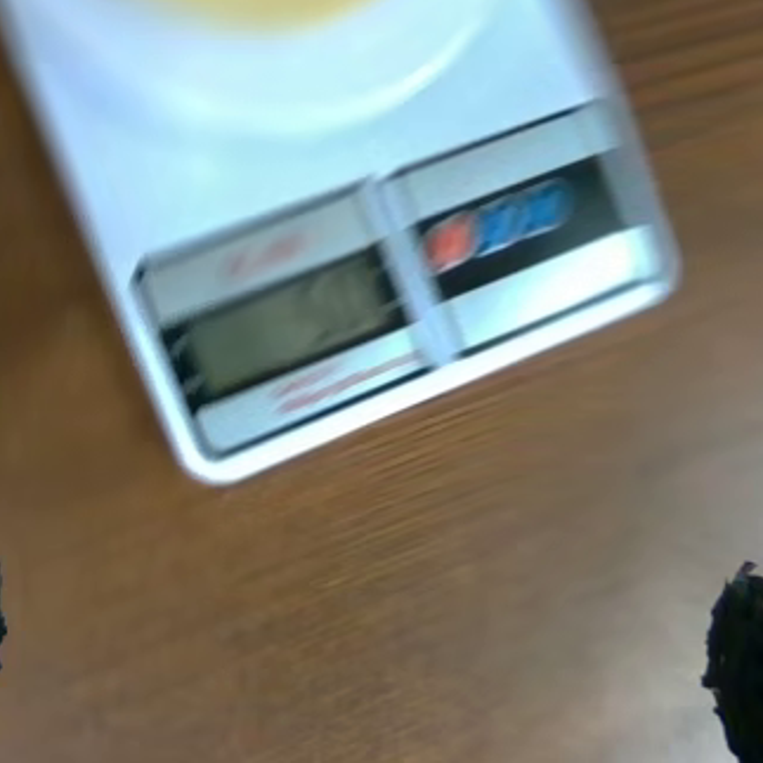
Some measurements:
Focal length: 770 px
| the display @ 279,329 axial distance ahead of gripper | 12 centimetres |
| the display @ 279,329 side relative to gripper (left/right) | Left |
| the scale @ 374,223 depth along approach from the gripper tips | 14 centimetres |
